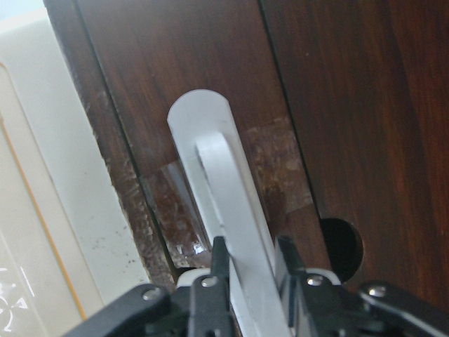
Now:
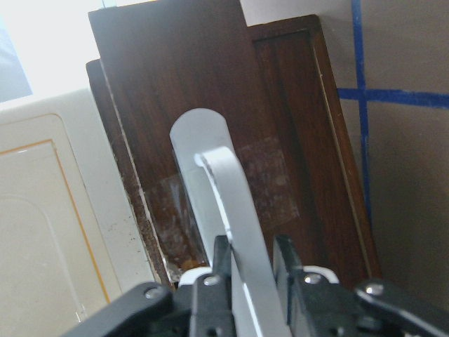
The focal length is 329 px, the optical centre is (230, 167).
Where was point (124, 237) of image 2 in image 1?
[118, 259]
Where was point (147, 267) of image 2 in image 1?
hidden
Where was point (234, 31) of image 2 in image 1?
out of view
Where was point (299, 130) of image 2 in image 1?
[410, 80]
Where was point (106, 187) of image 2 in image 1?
[85, 181]
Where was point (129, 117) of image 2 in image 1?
moved
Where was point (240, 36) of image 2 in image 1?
moved
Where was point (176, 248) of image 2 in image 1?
moved
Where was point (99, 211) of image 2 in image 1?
[77, 219]
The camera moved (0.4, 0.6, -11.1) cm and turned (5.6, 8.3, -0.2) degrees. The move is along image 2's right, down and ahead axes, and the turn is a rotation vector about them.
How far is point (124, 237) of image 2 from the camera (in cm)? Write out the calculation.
In image 1: (118, 259)
Lens distortion: small
Corrected for the turn = (118, 259) rotated by (-5.6, -8.3, 0.2) degrees = (56, 302)
Shift in x = 56 - 124 = -68 px
Pixels from centre = 56 - 230 = -174 px
Depth = (focal length * move right - pixels from centre * move ahead) / shift = (329 * 0.4 - (-174) * (-11.1)) / (-68) = (131.6 - 1931.4) / (-68) = -1799.8 / (-68) = 26.5 cm
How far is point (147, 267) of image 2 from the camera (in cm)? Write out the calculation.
In image 1: hidden, so can't triangulate
Depth ~ 26.6 cm
